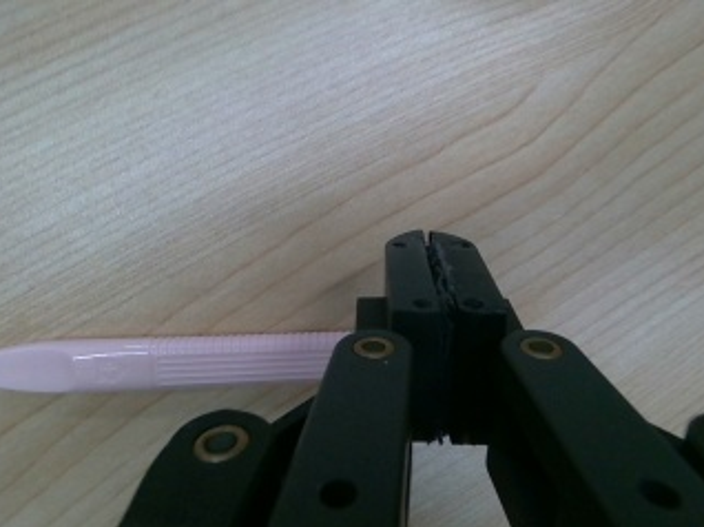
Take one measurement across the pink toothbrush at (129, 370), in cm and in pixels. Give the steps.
Physical span ≈ 1.2 cm
Edges: (128, 340), (130, 389)
Span in pixels = √((130 − 128)² + (389 − 340)²) = 49 px
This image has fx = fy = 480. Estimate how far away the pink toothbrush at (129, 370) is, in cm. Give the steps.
Depth = focal length × physical span ÷ span in pixels = 480 × 1.2 ÷ 49 = 11.8 cm
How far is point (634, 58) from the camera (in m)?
0.131
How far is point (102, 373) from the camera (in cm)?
11.7
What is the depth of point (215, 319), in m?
0.120
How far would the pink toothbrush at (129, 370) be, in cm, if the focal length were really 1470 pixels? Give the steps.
Depth = focal length × physical span ÷ span in pixels = 1470 × 1.2 ÷ 49 = 36.0 cm
